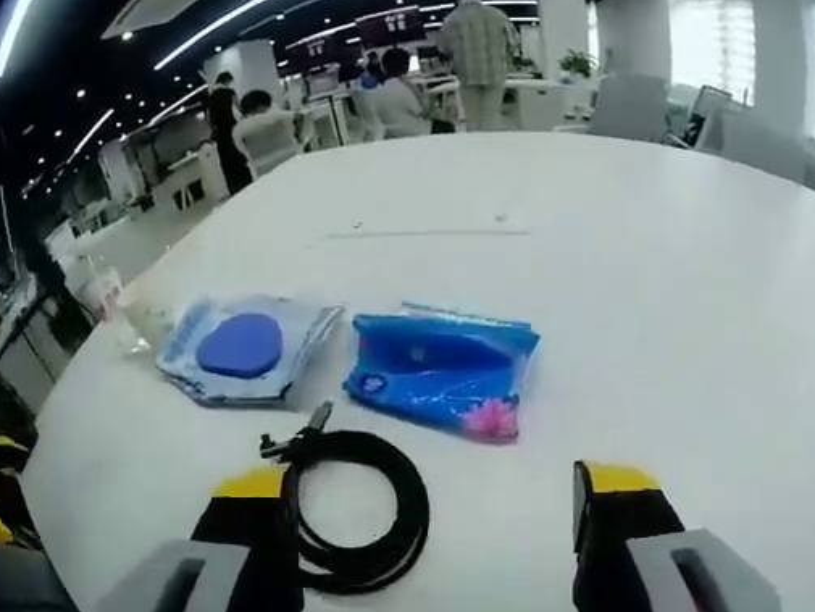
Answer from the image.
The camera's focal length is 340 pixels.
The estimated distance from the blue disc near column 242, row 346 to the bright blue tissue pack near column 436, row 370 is 0.19 meters.
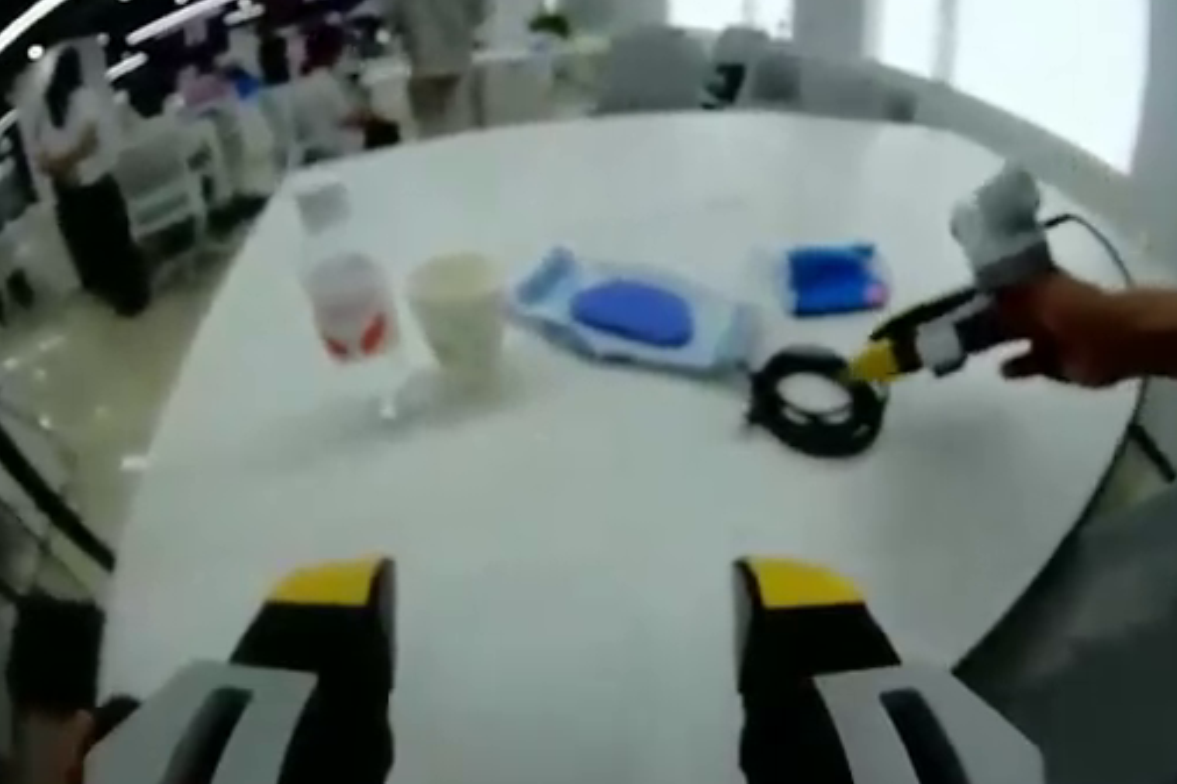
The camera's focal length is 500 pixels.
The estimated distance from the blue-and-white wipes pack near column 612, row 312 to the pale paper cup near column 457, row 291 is 0.15 meters.
